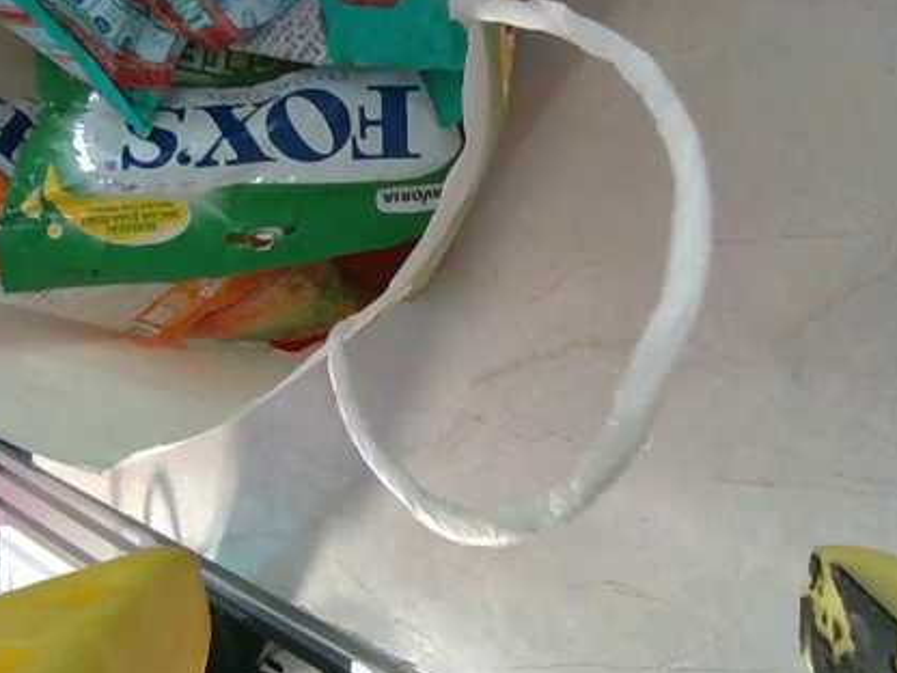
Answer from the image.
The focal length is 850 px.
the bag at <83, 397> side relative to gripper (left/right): left
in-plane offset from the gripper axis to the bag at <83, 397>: left by 12.8 cm, then down by 7.8 cm
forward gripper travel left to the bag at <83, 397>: 14.9 cm
